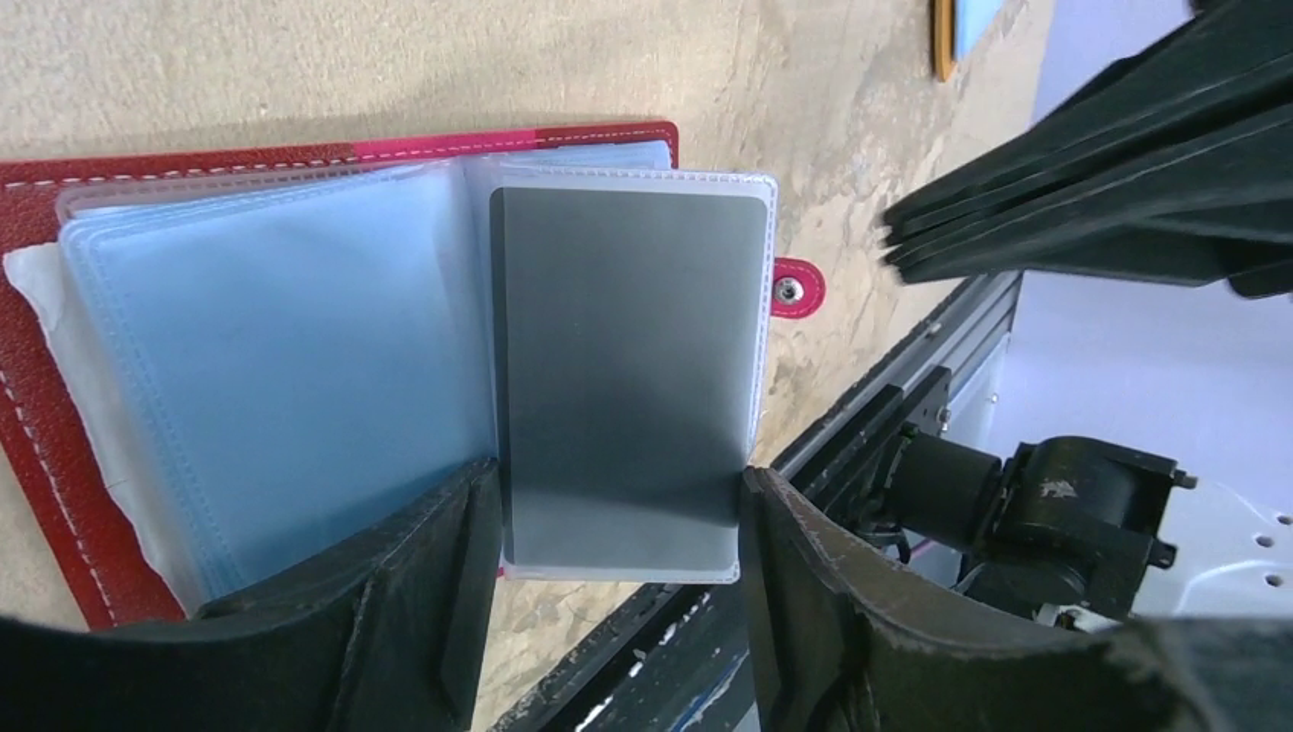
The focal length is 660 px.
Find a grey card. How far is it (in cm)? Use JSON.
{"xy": [625, 383], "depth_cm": 13.8}
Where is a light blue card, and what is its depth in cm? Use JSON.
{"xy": [291, 383], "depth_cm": 11.5}
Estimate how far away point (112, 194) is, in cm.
9.8
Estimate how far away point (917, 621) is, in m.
0.07
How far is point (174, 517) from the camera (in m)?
0.11
